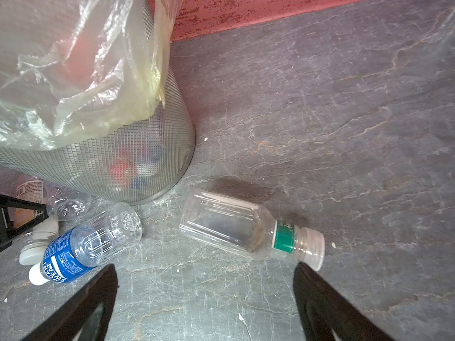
To centre the small Pocari Sweat bottle @ x=85, y=247 by trimming the frame, which side should I trim, left or right?
right

Hooking the small Pocari Sweat bottle @ x=85, y=247 and towing it rightward across the picture would take it which way, toward the centre or away from the centre?
toward the centre

